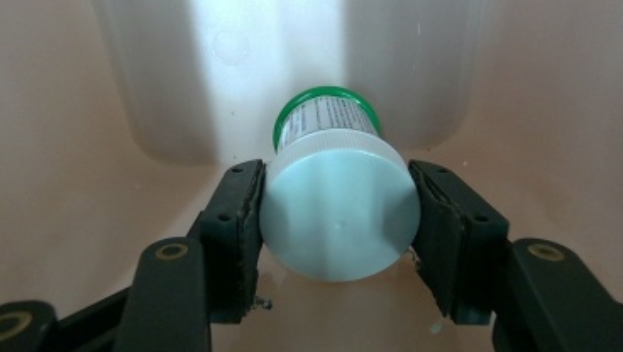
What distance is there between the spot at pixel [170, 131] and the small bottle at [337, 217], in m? 0.109 m
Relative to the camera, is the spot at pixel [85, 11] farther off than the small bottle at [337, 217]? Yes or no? yes
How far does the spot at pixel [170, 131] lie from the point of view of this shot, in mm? 156 mm
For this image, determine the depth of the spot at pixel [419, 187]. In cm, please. 8.3 cm
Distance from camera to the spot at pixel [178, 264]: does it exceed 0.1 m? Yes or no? no
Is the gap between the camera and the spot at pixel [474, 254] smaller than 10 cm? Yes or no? yes
